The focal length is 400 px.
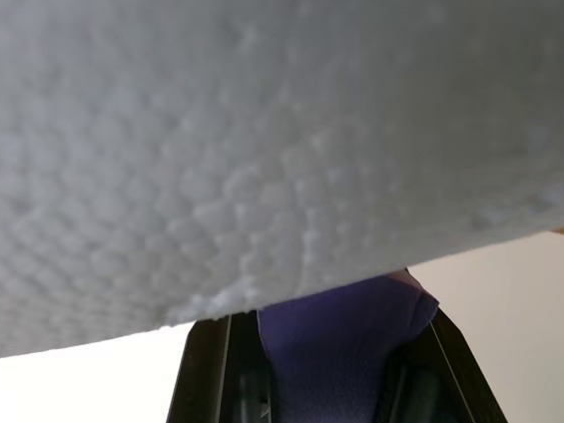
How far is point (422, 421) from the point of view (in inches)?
2.61

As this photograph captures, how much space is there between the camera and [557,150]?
0.155 ft

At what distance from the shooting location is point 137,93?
42 mm

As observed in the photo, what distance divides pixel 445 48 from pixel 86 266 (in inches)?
2.00

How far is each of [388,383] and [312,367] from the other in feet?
0.05

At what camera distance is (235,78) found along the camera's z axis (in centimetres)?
4.2

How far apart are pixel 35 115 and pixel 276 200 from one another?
0.03 m

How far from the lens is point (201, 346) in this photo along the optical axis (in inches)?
2.50

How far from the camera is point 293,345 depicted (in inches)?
2.60

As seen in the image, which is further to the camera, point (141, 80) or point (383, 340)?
point (383, 340)

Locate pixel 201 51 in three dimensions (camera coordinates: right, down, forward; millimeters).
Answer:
(-8, -17, 41)

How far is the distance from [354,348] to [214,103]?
1.85 inches

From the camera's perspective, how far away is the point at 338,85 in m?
0.04

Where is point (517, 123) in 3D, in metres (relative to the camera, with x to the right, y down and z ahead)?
(0.027, -0.010, 0.046)

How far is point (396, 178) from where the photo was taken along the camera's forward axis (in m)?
0.05

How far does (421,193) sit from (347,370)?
0.04 meters

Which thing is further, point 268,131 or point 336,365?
point 336,365

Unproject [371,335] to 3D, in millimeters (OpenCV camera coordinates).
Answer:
(15, 21, 67)

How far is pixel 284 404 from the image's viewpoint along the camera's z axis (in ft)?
0.23

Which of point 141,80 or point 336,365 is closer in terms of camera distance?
point 141,80
